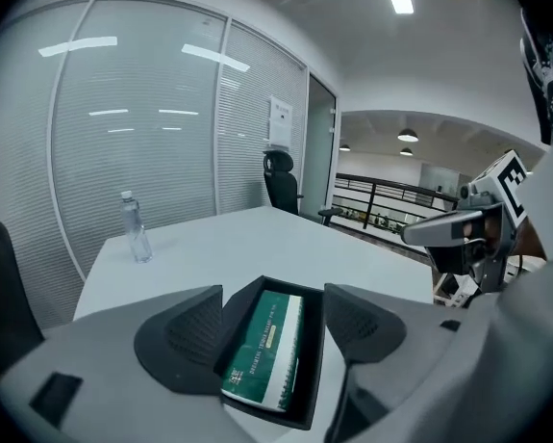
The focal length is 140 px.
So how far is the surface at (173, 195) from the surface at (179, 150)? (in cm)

Approximately 29.5 cm.

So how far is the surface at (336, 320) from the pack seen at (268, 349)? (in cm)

Approximately 13.0 cm.

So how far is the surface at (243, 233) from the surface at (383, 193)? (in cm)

Approximately 283.7 cm.

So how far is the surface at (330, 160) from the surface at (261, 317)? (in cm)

Approximately 259.0 cm.

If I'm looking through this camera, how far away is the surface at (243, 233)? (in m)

0.628 m from the camera.

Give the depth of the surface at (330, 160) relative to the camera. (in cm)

Looks like 228.8 cm.

